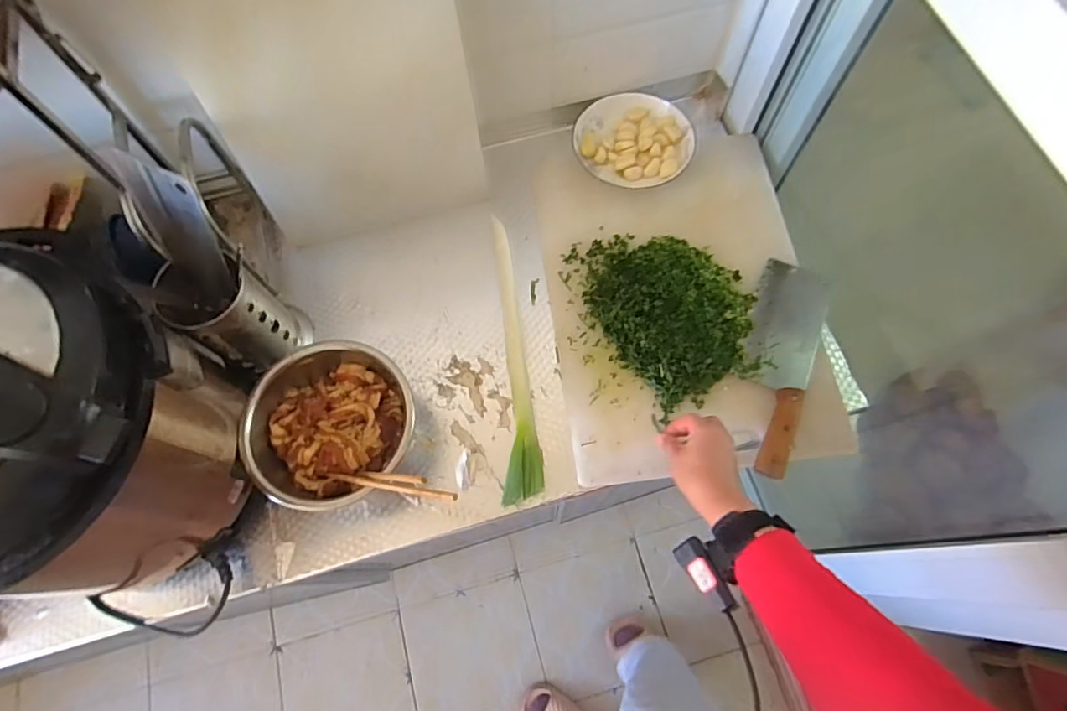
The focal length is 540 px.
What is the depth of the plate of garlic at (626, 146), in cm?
79.3
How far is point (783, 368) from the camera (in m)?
0.679
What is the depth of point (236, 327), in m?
0.609
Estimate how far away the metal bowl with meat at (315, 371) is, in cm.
64.9
